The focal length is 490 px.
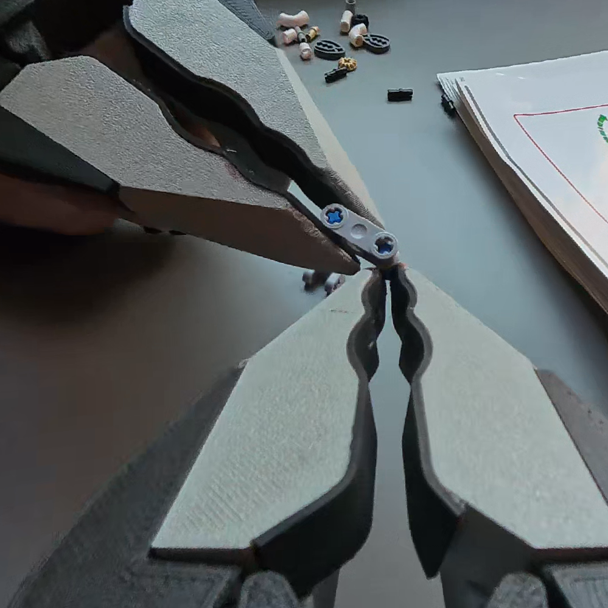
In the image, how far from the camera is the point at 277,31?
37.6 cm

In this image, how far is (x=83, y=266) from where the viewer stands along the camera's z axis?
0.261 m

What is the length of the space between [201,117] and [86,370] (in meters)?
0.122

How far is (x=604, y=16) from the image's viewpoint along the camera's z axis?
1.170 ft

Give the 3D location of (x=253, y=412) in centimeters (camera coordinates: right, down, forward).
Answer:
(-0.8, 1.9, 8.8)

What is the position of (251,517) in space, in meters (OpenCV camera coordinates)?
(-0.007, 0.030, 0.069)

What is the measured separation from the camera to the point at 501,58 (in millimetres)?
335

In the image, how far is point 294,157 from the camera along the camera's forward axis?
13.8 centimetres

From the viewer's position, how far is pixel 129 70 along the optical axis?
0.171 m

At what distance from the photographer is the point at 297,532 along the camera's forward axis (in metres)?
0.066

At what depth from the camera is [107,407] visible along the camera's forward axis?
21.5 cm

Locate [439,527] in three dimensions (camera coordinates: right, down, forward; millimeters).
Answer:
(20, 33, 68)

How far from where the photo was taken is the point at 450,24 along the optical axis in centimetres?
36.6
